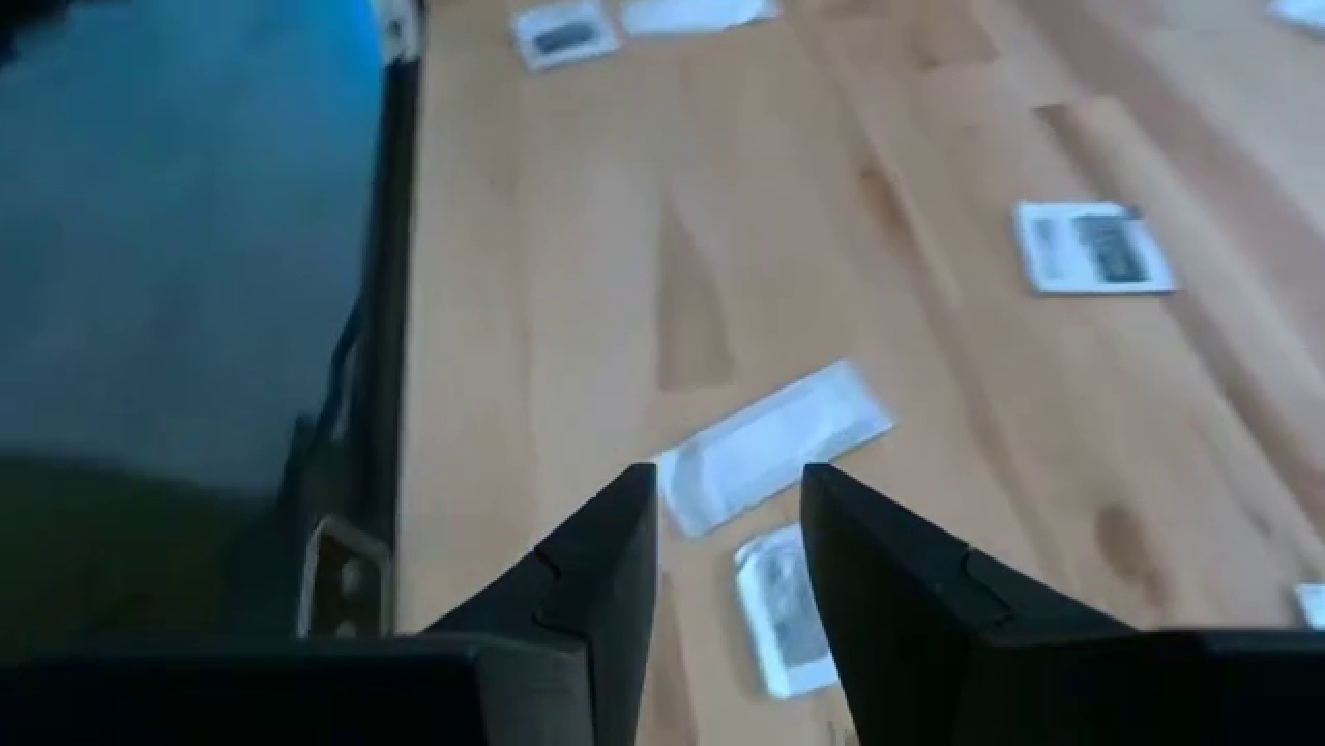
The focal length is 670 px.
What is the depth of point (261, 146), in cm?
34.4
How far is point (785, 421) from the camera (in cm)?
25.4
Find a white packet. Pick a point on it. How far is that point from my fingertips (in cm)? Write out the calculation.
Where the fingertips would meet: at (740, 487), depth ≈ 10.9 cm
White packet: at (738, 463), depth ≈ 24.6 cm
Forward = object depth - fingertip depth = 24.6 - 10.9 = 13.7 cm
Right of the fingertips ≈ 1.3 cm
Down from the fingertips ≈ 1.4 cm
Distance = √(forward² + right² + down²) = √(13.7² + 1.3² + 1.4²) = 13.8 cm
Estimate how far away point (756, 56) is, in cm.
36.6
